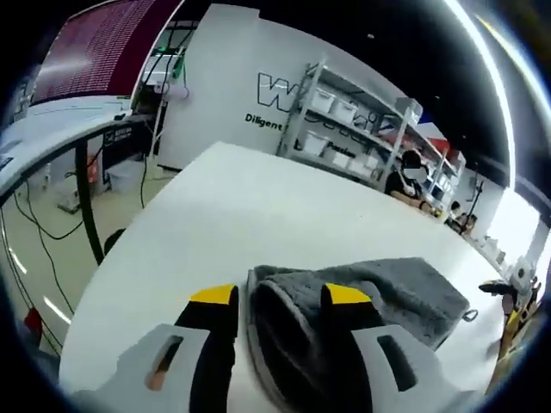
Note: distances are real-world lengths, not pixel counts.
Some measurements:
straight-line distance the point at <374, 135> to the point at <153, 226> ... 11.1 feet
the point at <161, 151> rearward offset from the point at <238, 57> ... 1.2 feet
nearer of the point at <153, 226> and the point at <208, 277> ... the point at <208, 277>
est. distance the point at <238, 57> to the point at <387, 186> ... 8.1 feet
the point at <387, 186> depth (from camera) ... 4.9 feet
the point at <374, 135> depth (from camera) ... 8.9 feet
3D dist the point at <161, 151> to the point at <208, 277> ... 9.0 feet
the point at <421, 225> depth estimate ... 2.4 feet
